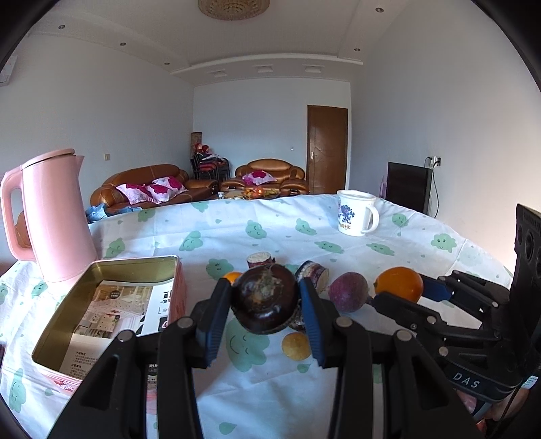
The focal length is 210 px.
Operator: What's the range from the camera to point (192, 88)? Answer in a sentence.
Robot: Relative to the camera, point (192, 88) sits at a depth of 3.82 meters.
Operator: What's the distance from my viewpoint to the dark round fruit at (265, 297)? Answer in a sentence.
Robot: The dark round fruit at (265, 297) sits 0.11 meters from the camera.
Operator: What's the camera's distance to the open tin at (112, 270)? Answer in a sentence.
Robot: From the lens, the open tin at (112, 270) is about 0.24 meters away.
